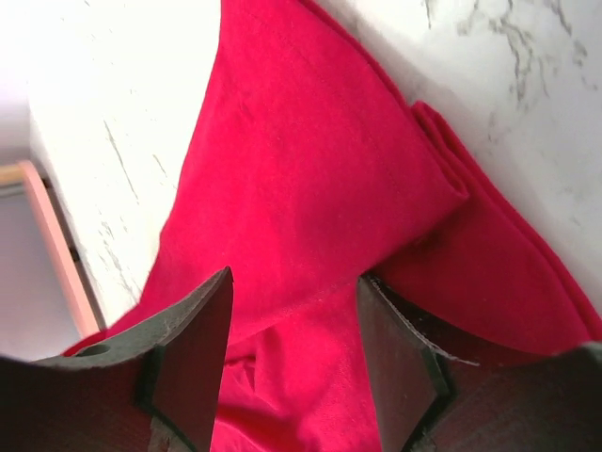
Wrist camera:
depth to the spot at pixel (104, 46): 11.1 in
measured distance the spot at pixel (62, 239) to the spot at pixel (104, 46): 18.1 in
sensor-to-spot at pixel (369, 308) distance: 4.8 in
depth at the spot at pixel (420, 64): 4.3 in
distance camera to the spot at pixel (62, 239): 24.7 in
the spot at pixel (522, 274) depth value: 4.0 in
